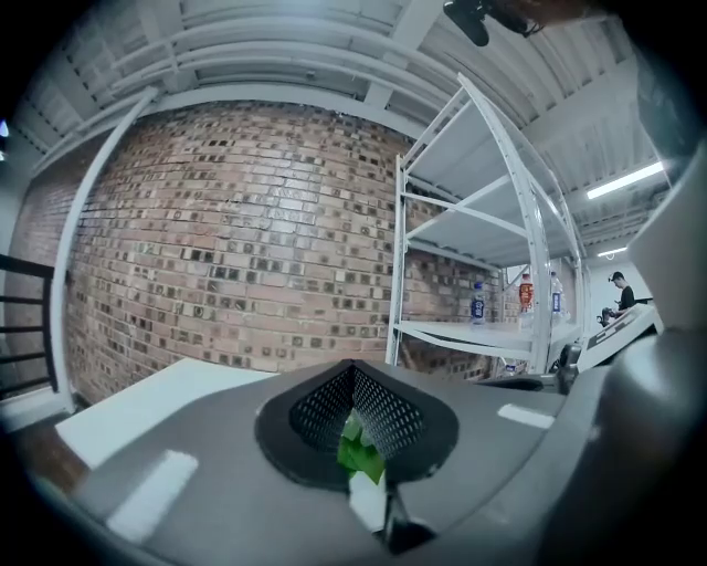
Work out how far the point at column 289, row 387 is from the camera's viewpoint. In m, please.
around 0.068 m
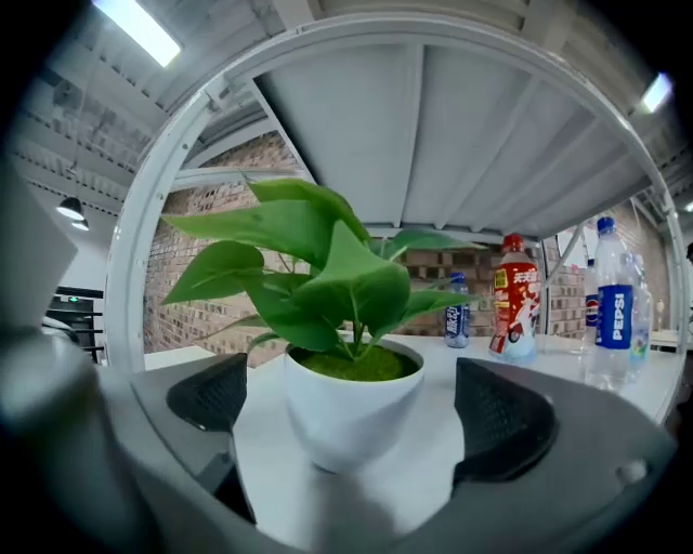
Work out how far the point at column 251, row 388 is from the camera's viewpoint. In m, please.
around 0.198 m
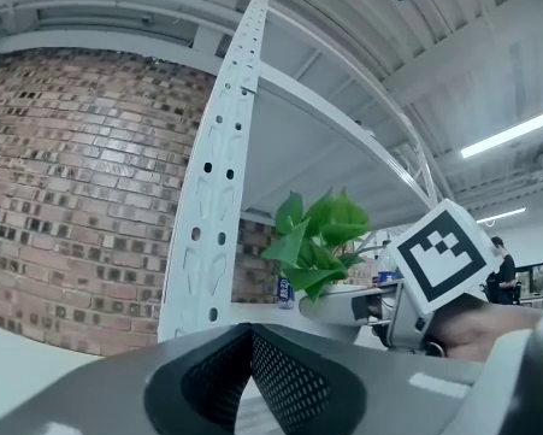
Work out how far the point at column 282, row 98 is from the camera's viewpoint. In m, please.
around 0.258 m
